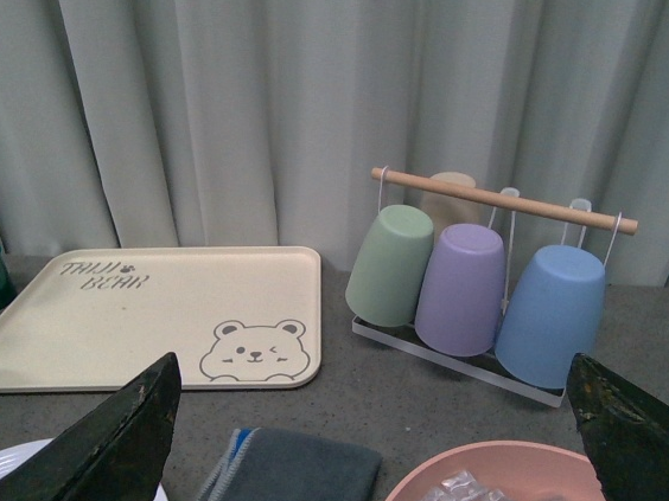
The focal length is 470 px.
<question>Estimate depth: pixel [459, 5].</question>
<answer>~51.6 centimetres</answer>
<question>Could you estimate how far the cup rack near [505, 197] is from the camera?</question>
<answer>~46.8 centimetres</answer>
<question>Where along the depth axis is pixel [529, 101], counting from the camera?</question>
<answer>~59.2 centimetres</answer>
<question>Could you tell me how far apart pixel [459, 5] and the cup rack near [505, 197] really are?</question>
<answer>~22.2 centimetres</answer>
<question>Is pixel [458, 443] more in the foreground than pixel [155, 187]? Answer yes or no.</question>
<answer>Yes</answer>
